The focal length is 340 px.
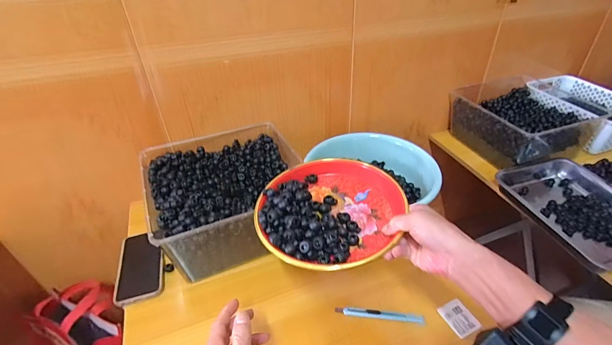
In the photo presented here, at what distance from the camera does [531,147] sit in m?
0.79

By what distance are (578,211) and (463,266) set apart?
515mm

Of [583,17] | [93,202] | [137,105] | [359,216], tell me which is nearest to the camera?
[359,216]

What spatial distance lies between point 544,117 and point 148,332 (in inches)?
41.05

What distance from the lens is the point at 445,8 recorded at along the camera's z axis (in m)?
0.76

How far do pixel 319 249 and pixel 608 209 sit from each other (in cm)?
67.7

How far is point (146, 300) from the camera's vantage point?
0.60 meters

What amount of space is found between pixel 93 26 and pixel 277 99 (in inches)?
13.79

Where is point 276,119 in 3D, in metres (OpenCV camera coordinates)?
(-0.068, -0.124, 0.800)

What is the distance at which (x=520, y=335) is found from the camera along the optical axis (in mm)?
340

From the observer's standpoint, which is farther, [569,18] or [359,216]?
[569,18]

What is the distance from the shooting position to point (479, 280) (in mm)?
374

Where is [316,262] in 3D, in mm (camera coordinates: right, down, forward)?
(15, 118, 441)

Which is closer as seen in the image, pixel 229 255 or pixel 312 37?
pixel 229 255

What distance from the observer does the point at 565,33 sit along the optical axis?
38.61 inches

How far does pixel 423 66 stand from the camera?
851mm

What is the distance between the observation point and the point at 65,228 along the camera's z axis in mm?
790

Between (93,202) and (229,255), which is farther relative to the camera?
(93,202)

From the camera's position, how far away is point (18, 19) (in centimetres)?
54.6

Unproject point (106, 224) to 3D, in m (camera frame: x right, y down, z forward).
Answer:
(-0.456, 0.120, 0.808)

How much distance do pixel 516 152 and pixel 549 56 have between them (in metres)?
0.54

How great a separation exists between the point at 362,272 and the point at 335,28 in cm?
49.4

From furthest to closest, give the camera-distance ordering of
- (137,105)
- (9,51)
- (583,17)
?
(583,17)
(137,105)
(9,51)
